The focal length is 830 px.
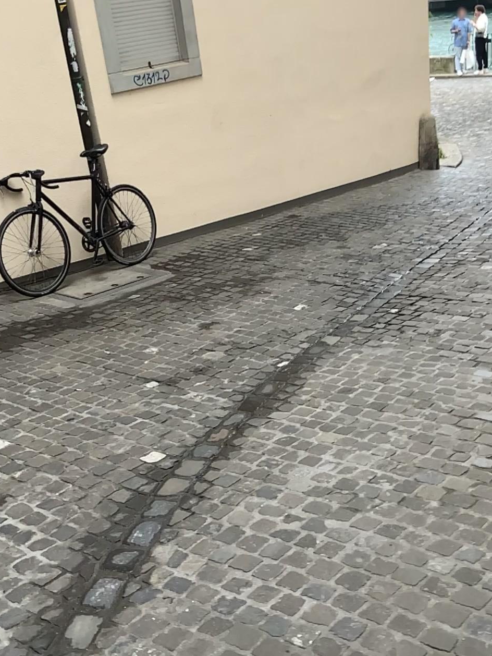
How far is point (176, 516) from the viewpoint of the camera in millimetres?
3141

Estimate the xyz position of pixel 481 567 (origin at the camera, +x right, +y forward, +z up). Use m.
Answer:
(0.75, 2.59, -0.76)

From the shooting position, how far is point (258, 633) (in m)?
2.42

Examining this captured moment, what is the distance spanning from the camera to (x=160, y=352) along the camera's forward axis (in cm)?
499

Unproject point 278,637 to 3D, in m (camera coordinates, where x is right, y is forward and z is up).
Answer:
(0.09, 2.39, -0.90)

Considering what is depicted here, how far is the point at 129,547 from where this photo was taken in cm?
296

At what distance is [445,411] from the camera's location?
3.78 meters

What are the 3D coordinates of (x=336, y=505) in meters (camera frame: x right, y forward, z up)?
(0.34, 3.08, -0.66)

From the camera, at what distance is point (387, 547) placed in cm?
276

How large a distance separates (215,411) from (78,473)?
2.65ft

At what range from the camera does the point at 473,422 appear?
143 inches

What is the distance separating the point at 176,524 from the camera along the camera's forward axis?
121 inches

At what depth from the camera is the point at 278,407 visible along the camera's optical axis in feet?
13.3
